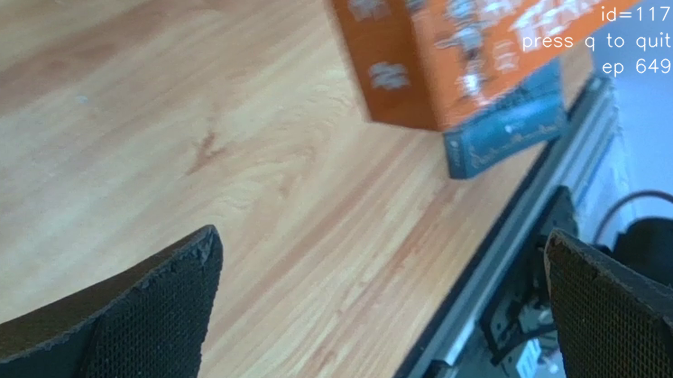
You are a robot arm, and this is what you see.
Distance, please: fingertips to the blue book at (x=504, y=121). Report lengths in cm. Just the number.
33.5

